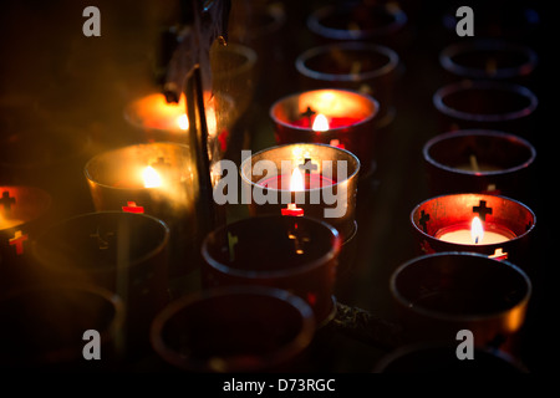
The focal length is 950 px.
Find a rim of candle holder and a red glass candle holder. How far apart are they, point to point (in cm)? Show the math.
Rim of candle holder: at (225, 292), depth: about 35.7 cm
Red glass candle holder: at (234, 330), depth: about 37.0 cm
Difference across the image: about 1.6 cm
Depth difference = 37.0 - 35.7 = 1.3 cm
Distance = sqrt(difference across the image^2 + depth difference^2) = sqrt(1.6^2 + 1.3^2) = 2.1 cm
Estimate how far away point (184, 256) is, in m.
0.45
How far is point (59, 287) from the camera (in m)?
0.36
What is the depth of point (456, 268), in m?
0.40
